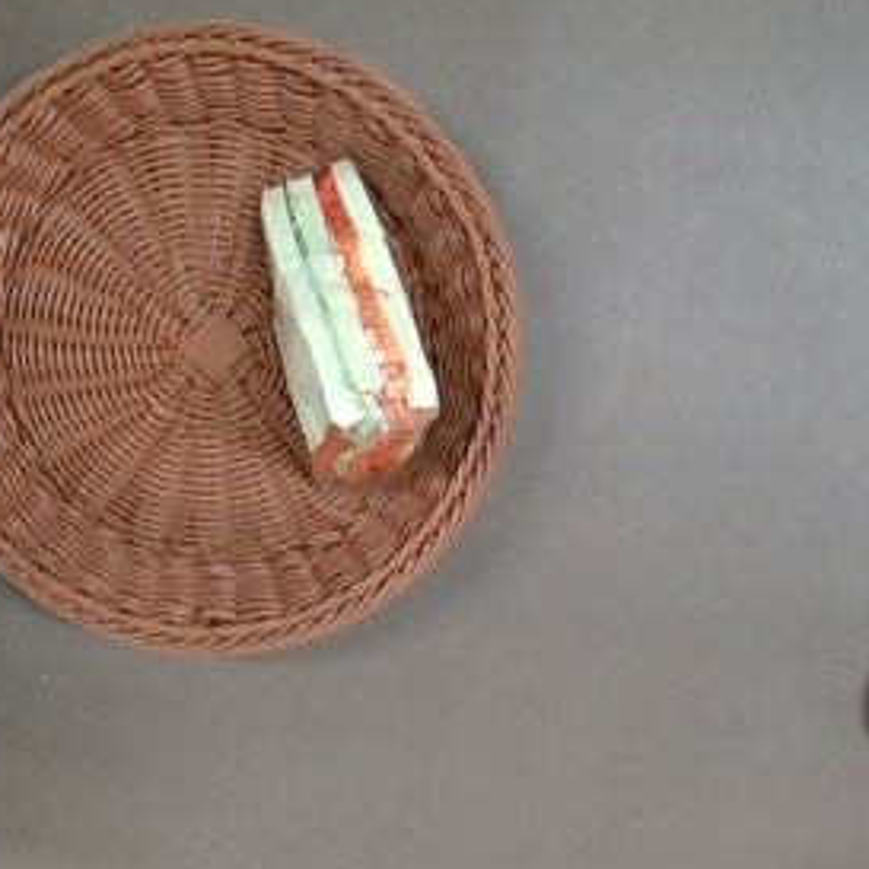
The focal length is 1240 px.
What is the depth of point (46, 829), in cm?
69.7
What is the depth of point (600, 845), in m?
0.689
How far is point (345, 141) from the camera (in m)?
0.586
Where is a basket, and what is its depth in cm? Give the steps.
Pixel: (103, 421)
Edges: (208, 23), (208, 650)
Apparent size = 650 - 23 = 627 px
Real size ≈ 29.5 cm
Depth = focal length × real size / apparent size = 1240 × 29.5 / 627 = 58.3 cm
